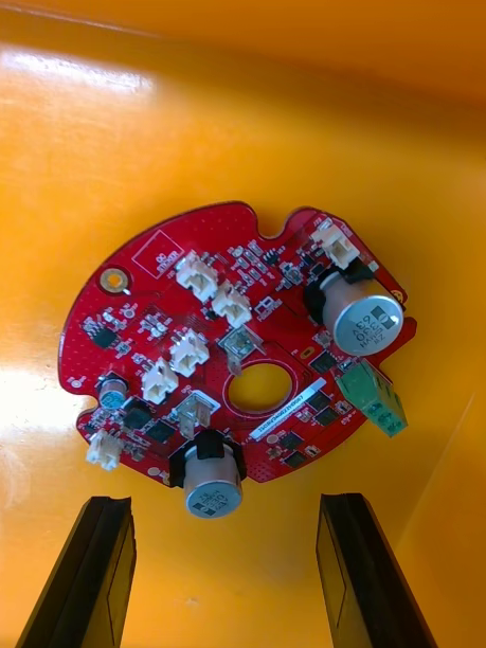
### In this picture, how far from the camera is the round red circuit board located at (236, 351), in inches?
4.2 inches

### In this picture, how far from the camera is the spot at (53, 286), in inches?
4.3 inches

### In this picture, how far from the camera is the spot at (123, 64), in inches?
3.5 inches

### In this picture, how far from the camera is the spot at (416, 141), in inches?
3.9 inches

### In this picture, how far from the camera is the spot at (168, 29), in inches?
3.3 inches

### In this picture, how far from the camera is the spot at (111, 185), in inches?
3.9 inches

